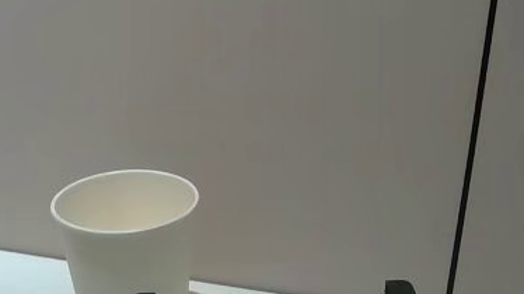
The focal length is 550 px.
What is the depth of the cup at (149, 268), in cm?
33.6
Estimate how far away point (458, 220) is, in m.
0.388
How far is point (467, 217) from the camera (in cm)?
38.5
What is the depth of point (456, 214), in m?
0.386
